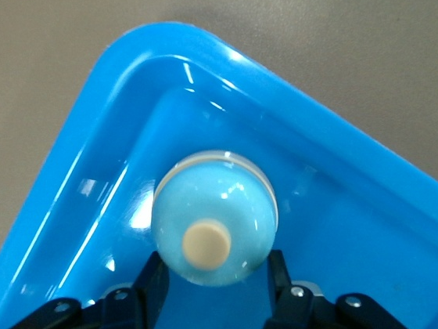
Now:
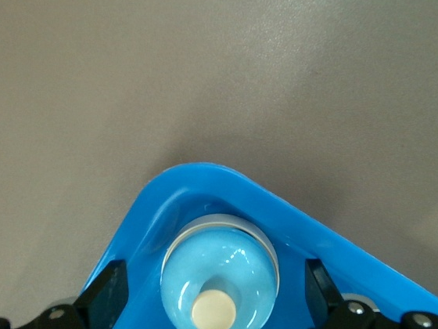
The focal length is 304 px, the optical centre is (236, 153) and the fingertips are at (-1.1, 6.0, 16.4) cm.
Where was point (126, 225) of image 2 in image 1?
[79, 107]
